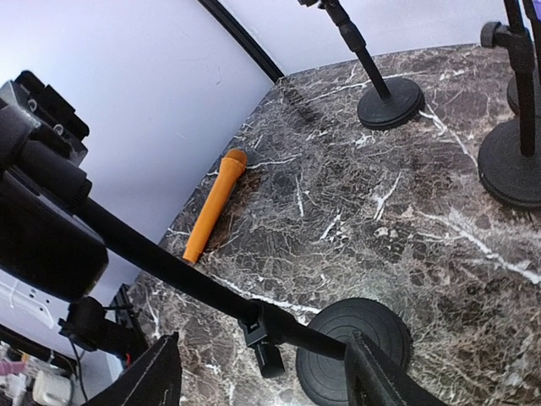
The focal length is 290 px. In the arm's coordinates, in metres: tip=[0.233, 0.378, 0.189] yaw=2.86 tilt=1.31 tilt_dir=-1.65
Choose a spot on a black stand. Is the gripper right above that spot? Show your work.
Black stand: at (393, 101)
Where the gripper would land: (263, 350)
Error right in the image ≈ 0.117 m
Error up in the image ≈ 0.339 m
Image right, in the arm's axes = (cos(yaw), sin(yaw)) = (cos(2.86), sin(2.86)) = (-0.961, 0.278)
Image up, in the arm's axes = (-sin(yaw), cos(yaw)) = (-0.278, -0.961)
Move = error right × image right + error up × image up = 0.117 × (-0.961, 0.278) + 0.339 × (-0.278, -0.961) = (-0.207, -0.293) m
Goal = tip + move = (0.233, 0.378) + (-0.207, -0.293) = (0.026, 0.085) m
Distance to move = √((-0.207)² + (-0.293)²) = 0.359 m
Lined up (within 0.02 m)? 0.359 ≥ 0.02, so no
